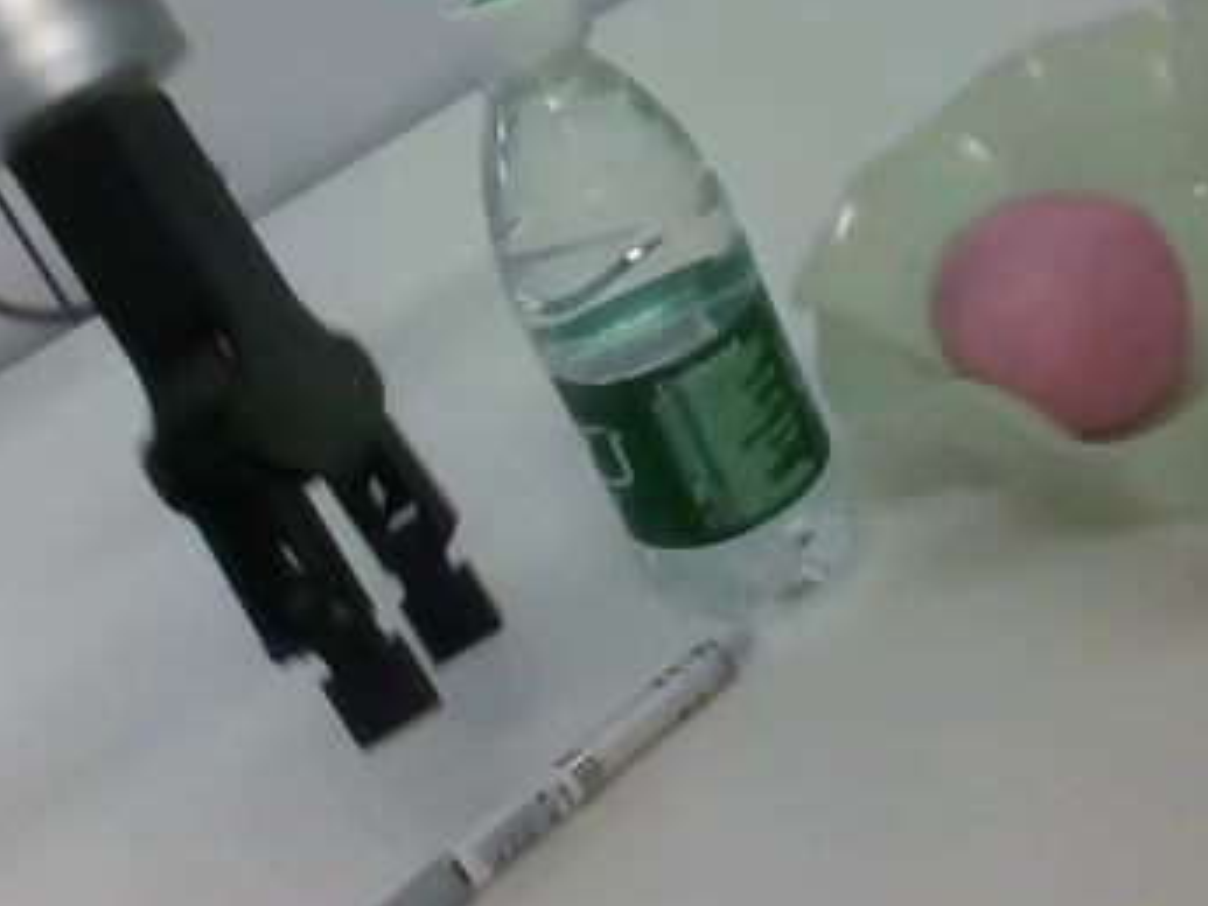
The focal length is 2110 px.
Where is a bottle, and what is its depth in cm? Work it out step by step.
Pixel: (625, 253)
Endpoints: (533, 338), (739, 235)
Span in the image = √((739 − 533)² + (338 − 235)²) = 230 px
True span ≈ 5.6 cm
Distance = focal length × true span / span in the image = 2110 × 5.6 / 230 = 51.4 cm
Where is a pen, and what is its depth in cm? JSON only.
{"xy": [702, 673], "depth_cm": 52.4}
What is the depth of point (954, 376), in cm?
55.1
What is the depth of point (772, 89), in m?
0.827
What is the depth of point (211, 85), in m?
0.923
